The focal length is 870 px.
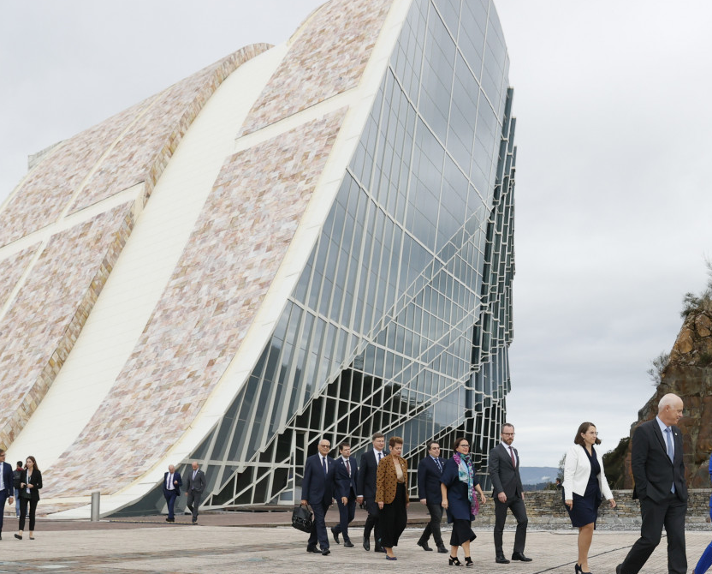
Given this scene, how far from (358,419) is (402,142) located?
34.7 feet

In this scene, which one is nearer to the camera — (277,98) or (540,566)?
(540,566)

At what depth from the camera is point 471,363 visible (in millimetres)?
42902

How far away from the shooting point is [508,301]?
51144 millimetres

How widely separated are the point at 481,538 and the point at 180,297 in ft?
50.3

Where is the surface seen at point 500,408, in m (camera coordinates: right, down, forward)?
(8.03, 6.74, 48.17)

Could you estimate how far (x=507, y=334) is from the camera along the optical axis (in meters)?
51.5

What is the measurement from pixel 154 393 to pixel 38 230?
1804cm

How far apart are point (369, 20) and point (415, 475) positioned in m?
18.8

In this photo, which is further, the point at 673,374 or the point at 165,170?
the point at 165,170

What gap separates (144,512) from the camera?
21.4 metres

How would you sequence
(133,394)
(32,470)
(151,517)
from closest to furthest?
(32,470) < (151,517) < (133,394)

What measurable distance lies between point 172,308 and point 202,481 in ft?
28.2

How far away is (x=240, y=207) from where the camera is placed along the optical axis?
2985cm

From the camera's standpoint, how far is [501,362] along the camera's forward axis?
48.2 metres

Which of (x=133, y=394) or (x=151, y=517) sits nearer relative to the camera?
(x=151, y=517)

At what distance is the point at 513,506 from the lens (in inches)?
429

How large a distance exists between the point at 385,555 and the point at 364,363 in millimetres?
18157

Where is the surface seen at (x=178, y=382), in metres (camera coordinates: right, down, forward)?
(-5.12, 2.75, 24.93)

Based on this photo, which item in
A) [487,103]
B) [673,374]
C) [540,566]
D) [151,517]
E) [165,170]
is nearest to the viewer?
[540,566]

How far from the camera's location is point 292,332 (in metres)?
25.4

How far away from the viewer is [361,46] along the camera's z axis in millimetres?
32890

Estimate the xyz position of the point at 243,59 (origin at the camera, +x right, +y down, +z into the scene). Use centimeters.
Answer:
(-591, -1193, 4548)
